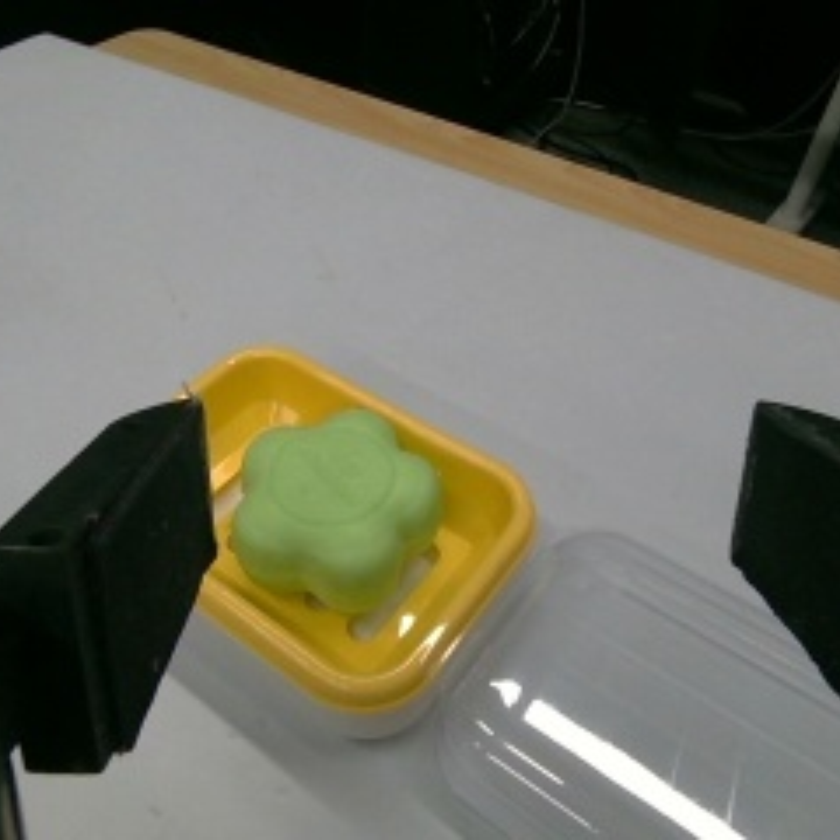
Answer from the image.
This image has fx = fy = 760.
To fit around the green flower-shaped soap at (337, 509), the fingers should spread 6.1 cm.
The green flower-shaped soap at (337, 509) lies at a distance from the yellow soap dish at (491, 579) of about 4.9 cm.
